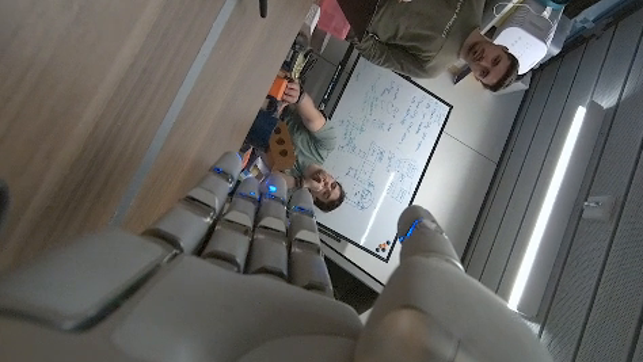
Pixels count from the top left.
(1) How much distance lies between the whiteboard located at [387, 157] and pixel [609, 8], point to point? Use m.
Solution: 1.748 m
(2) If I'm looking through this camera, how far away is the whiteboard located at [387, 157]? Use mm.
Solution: 2169 mm
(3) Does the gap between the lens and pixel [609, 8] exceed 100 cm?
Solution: yep
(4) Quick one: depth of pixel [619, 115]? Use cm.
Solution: 169.8 cm
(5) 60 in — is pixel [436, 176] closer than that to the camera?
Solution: nope
